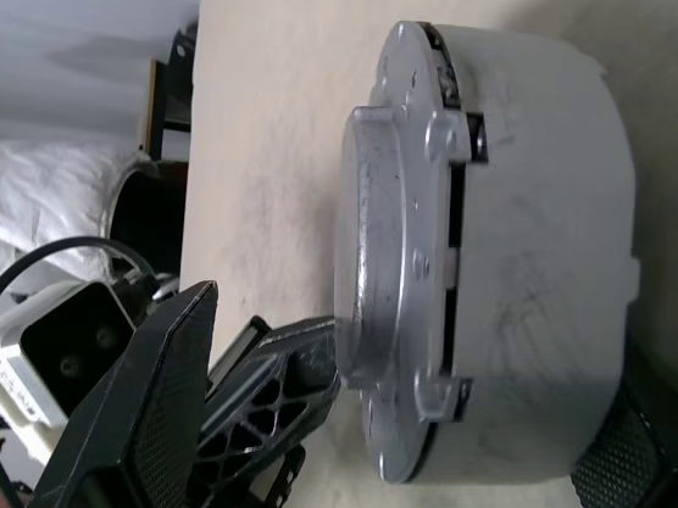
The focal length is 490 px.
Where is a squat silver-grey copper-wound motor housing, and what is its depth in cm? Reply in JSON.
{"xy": [488, 271], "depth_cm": 6.1}
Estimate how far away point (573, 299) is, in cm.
6.2
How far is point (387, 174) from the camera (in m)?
0.078
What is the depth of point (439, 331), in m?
0.062
